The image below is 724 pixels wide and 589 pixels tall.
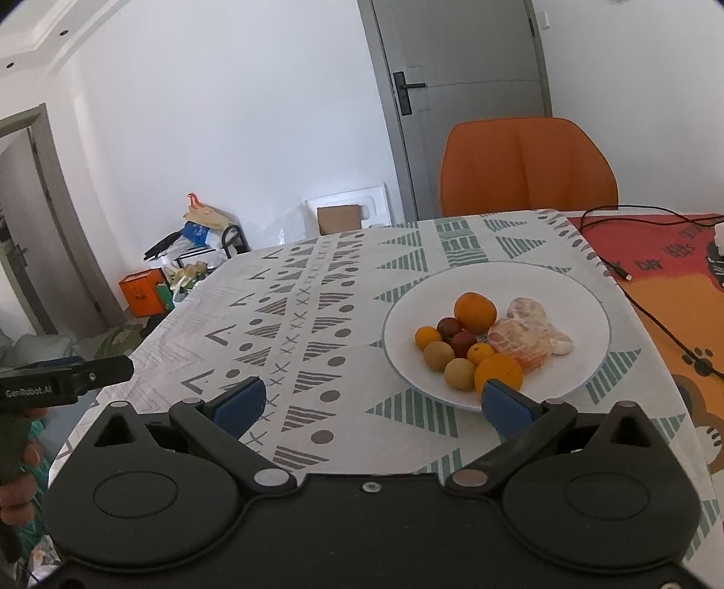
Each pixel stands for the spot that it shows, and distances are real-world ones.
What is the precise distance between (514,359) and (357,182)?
1701mm

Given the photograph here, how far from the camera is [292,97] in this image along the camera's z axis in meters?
1.550

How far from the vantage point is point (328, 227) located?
1.880m

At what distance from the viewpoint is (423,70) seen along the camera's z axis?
1406mm

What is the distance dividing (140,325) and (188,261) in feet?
2.600

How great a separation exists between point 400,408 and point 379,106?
5.492ft

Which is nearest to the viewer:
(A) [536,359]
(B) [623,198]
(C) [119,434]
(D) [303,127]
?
(C) [119,434]

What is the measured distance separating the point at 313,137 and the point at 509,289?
1650 millimetres

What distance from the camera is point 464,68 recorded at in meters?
1.370

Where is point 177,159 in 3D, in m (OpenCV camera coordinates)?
(-1.256, -0.901, 1.775)

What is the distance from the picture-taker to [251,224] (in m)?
1.986

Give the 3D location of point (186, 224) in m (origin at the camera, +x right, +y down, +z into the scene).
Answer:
(-1.160, -0.472, 1.841)

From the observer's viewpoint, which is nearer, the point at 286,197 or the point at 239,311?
the point at 239,311

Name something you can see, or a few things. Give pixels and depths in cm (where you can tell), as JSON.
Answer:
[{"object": "black cable", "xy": [616, 269]}, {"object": "white plate", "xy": [569, 290], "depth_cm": 30.3}, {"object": "orange chair", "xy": [529, 168], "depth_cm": 76.9}]

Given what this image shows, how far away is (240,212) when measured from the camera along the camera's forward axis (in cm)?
194.9

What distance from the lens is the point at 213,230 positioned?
71.85 inches

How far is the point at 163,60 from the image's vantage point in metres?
1.402

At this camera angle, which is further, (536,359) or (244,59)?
(244,59)
